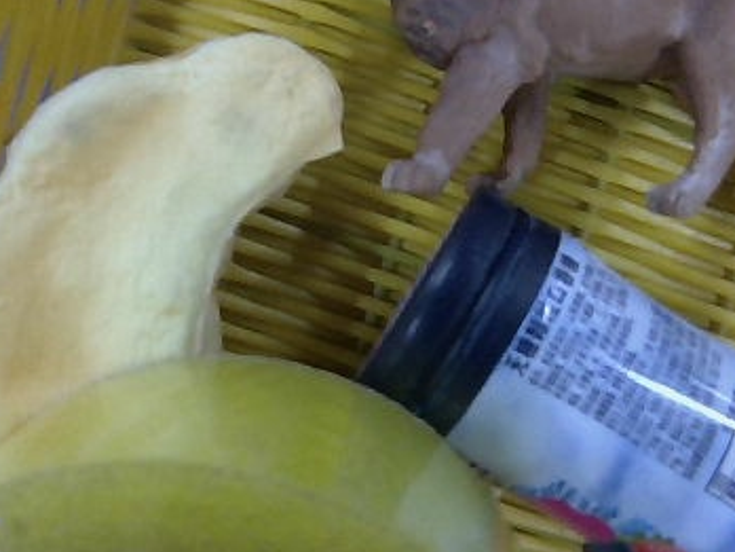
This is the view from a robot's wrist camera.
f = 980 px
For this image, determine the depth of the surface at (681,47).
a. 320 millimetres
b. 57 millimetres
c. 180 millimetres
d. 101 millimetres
c. 180 millimetres
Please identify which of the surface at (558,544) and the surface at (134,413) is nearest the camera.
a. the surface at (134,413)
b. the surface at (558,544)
a. the surface at (134,413)
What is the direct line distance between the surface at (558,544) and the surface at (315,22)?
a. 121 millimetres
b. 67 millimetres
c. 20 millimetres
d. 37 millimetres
a. 121 millimetres
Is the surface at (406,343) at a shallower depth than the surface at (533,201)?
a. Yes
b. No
a. Yes
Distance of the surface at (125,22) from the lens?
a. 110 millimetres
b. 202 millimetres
b. 202 millimetres
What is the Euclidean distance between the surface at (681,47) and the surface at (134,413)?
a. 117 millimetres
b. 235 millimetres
a. 117 millimetres
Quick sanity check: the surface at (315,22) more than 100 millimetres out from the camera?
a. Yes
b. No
a. Yes
